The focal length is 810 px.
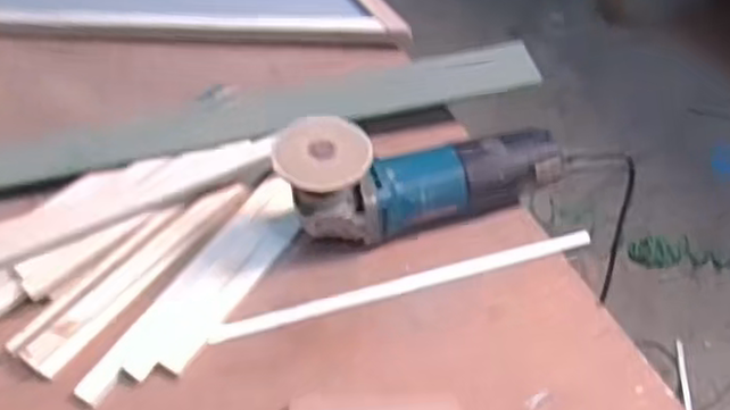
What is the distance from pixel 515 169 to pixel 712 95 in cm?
161.3

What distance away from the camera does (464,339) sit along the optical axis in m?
0.68

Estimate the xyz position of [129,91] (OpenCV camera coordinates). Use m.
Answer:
(-0.250, -0.122, 0.873)

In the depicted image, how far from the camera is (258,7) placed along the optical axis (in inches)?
37.53

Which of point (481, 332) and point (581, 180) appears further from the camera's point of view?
point (581, 180)

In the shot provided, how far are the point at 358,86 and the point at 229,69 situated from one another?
0.15m

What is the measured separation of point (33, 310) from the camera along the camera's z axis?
0.70 metres

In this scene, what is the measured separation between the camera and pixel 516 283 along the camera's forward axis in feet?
2.34

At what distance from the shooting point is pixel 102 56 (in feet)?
2.98

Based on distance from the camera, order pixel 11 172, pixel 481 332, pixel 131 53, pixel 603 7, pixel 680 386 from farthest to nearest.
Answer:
pixel 603 7
pixel 680 386
pixel 131 53
pixel 11 172
pixel 481 332

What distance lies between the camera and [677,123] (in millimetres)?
2136

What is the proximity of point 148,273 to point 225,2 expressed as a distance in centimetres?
39.3

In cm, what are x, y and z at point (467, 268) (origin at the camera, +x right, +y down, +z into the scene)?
(9.4, 5.7, 72.9)

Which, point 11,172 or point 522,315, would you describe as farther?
point 11,172

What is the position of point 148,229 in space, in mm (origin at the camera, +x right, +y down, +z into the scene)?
(-192, 21, 733)

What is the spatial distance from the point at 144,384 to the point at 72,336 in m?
0.07

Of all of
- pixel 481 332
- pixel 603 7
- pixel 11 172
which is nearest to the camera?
pixel 481 332

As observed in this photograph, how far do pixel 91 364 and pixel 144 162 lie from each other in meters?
0.20

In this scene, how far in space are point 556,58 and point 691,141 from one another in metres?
0.47

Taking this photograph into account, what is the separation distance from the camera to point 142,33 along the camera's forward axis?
93.5 centimetres

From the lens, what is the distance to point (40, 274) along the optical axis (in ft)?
2.34

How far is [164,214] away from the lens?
0.74m

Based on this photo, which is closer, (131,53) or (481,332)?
(481,332)
